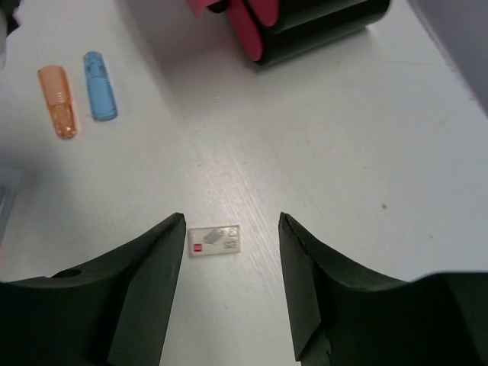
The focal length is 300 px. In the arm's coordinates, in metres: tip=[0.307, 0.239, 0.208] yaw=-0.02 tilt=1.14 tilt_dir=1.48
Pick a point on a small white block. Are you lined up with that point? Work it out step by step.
Small white block: at (223, 239)
Going straight down, the gripper lands at: (209, 243)
Gap right in the picture ≈ 0.014 m
Gap up in the picture ≈ 0.003 m
Picture right, in the arm's axes = (cos(yaw), sin(yaw)) = (cos(-0.02), sin(-0.02)) = (1.000, -0.020)
Picture up, in the arm's axes = (-sin(yaw), cos(yaw)) = (0.020, 1.000)
Move = gap right × picture right + gap up × picture up = 0.014 × (1.000, -0.020) + 0.003 × (0.020, 1.000) = (0.014, 0.003) m
Target = tip + move = (0.307, 0.239) + (0.014, 0.003) = (0.321, 0.242) m
Length of the move = √(0.014² + 0.003²) = 0.014 m
Lined up (within 0.02 m)? 0.014 < 0.02, so yes
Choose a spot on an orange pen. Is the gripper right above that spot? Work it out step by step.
Orange pen: at (53, 78)
Going straight down, the gripper lands at: (209, 243)
Gap right in the picture ≈ -0.184 m
Gap up in the picture ≈ 0.178 m
Picture right, in the arm's axes = (cos(yaw), sin(yaw)) = (cos(-0.02), sin(-0.02)) = (1.000, -0.020)
Picture up, in the arm's axes = (-sin(yaw), cos(yaw)) = (0.020, 1.000)
Move = gap right × picture right + gap up × picture up = -0.184 × (1.000, -0.020) + 0.178 × (0.020, 1.000) = (-0.180, 0.182) m
Target = tip + move = (0.307, 0.239) + (-0.180, 0.182) = (0.127, 0.421) m
Length of the move = √((-0.180)² + 0.182²) = 0.256 m
Lined up (within 0.02 m)? 0.256 ≥ 0.02, so no
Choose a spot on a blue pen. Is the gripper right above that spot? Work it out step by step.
Blue pen: at (101, 93)
Going straight down, the gripper lands at: (209, 243)
Gap right in the picture ≈ -0.130 m
Gap up in the picture ≈ 0.164 m
Picture right, in the arm's axes = (cos(yaw), sin(yaw)) = (cos(-0.02), sin(-0.02)) = (1.000, -0.020)
Picture up, in the arm's axes = (-sin(yaw), cos(yaw)) = (0.020, 1.000)
Move = gap right × picture right + gap up × picture up = -0.130 × (1.000, -0.020) + 0.164 × (0.020, 1.000) = (-0.127, 0.167) m
Target = tip + move = (0.307, 0.239) + (-0.127, 0.167) = (0.180, 0.406) m
Length of the move = √((-0.127)² + 0.167²) = 0.210 m
Lined up (within 0.02 m)? 0.210 ≥ 0.02, so no
